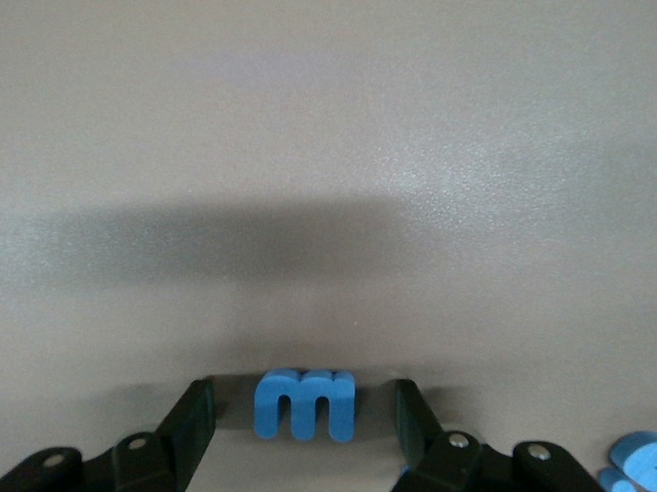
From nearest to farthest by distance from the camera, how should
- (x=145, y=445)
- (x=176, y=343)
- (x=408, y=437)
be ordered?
(x=145, y=445) → (x=408, y=437) → (x=176, y=343)

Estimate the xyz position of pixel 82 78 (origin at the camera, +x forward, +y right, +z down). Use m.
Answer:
(0.142, -0.090, -0.061)

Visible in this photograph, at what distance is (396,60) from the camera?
0.450 ft

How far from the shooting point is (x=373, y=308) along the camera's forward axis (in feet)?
0.472

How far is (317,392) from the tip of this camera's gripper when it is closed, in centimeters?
2.5

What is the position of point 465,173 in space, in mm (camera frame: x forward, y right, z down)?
(139, 47, -26)

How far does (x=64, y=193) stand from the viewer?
0.478ft

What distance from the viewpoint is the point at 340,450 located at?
0.149 metres

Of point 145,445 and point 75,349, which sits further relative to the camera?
point 75,349

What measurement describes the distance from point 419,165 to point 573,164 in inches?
2.10

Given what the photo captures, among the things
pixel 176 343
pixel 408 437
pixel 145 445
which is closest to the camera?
pixel 145 445

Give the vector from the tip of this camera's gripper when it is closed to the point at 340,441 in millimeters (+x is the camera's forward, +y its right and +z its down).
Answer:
(-22, 14, 10)

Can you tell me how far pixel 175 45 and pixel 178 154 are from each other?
1.51 inches

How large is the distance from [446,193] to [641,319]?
8.3 cm

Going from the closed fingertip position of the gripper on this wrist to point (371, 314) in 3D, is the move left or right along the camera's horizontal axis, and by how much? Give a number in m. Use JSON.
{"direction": "right", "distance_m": 0.025}

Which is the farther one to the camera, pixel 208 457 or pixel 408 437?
pixel 208 457

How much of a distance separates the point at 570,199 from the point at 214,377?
0.144 m

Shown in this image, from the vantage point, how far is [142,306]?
148mm

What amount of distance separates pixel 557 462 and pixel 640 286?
79 millimetres

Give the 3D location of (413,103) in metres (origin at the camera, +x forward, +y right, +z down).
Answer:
(0.138, 0.029, -0.050)

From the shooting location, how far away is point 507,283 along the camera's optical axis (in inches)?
5.55

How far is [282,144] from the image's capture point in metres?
0.141

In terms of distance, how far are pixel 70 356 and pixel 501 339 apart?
16.2cm

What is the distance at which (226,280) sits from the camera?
0.145 metres

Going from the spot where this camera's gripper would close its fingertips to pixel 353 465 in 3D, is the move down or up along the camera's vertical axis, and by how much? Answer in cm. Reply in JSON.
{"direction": "down", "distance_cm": 2.3}

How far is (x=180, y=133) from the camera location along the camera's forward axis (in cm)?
14.2
